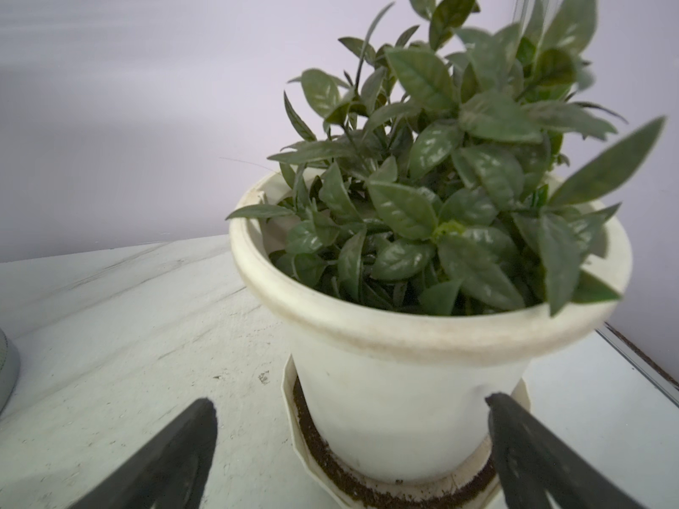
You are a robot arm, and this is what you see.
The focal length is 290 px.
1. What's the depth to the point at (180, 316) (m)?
approx. 0.287 meters
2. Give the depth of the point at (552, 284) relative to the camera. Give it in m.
approx. 0.067 meters
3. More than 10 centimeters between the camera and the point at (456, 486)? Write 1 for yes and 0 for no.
1
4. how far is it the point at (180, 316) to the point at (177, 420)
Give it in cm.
approx. 23.0 centimeters
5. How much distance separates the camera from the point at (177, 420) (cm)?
approx. 8.5 centimeters
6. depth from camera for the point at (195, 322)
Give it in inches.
approx. 11.0 inches
